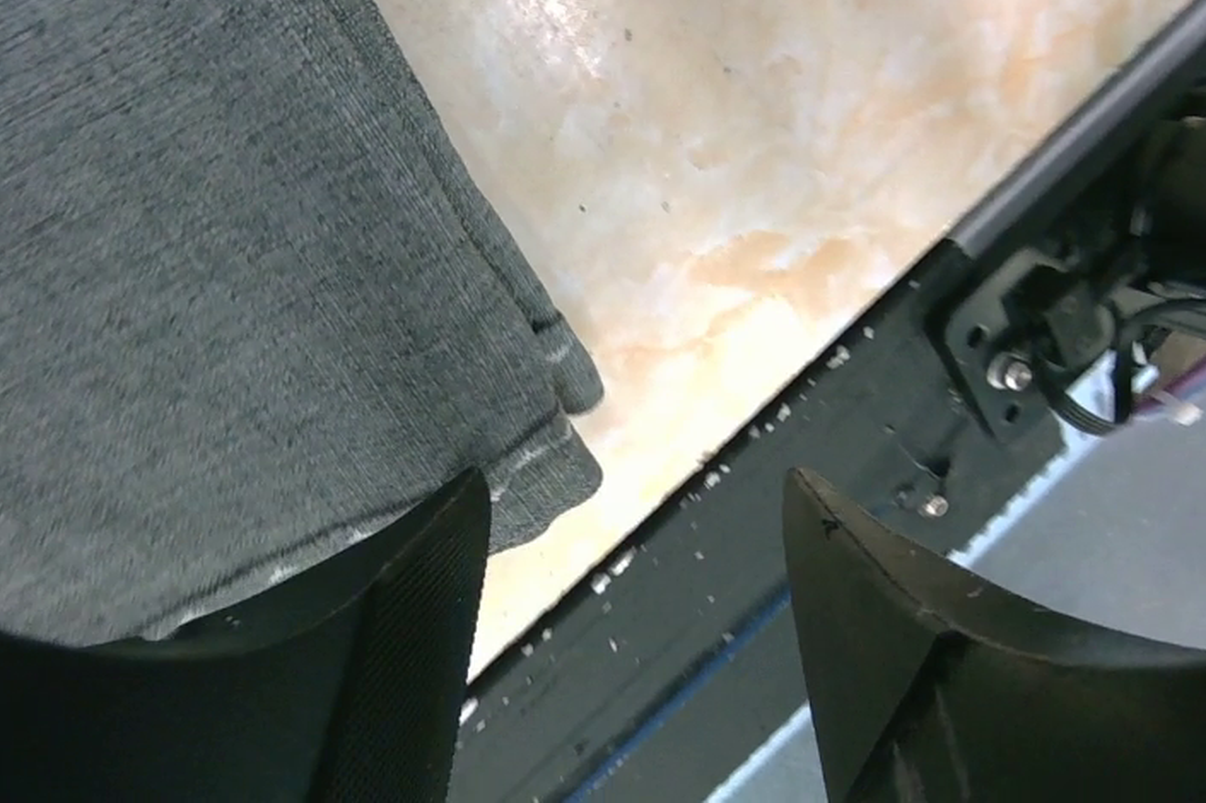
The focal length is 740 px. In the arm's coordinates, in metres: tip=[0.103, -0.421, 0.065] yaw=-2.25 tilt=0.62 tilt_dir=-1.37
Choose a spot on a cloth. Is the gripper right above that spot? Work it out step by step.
Cloth: at (234, 332)
Spot straight below the gripper: (565, 408)
Offset right in the picture ≈ -0.069 m
Offset up in the picture ≈ 0.029 m
Picture right, in the arm's axes = (cos(yaw), sin(yaw)) = (cos(-2.25), sin(-2.25)) = (-0.628, -0.778)
Picture up, in the arm's axes = (-sin(yaw), cos(yaw)) = (0.778, -0.628)
Move = offset right × picture right + offset up × picture up = -0.069 × (-0.628, -0.778) + 0.029 × (0.778, -0.628) = (0.066, 0.035) m
New position = tip + move = (0.103, -0.421) + (0.066, 0.035) = (0.169, -0.386) m
Length of the move = √(0.066² + 0.035²) = 0.075 m
Lined up (within 0.02 m)? 0.075 ≥ 0.02, so no
